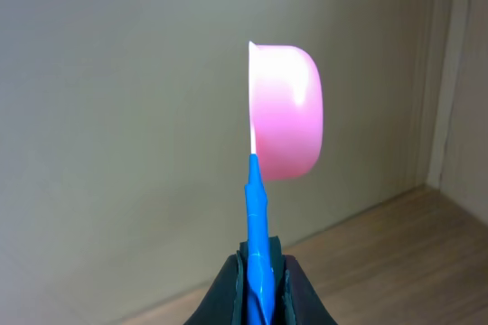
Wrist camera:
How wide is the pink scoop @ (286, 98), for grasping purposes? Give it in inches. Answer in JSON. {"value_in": 1.3}
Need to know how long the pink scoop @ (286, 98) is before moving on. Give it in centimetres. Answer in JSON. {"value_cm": 6.4}
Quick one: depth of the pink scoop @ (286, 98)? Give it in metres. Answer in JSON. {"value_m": 0.131}
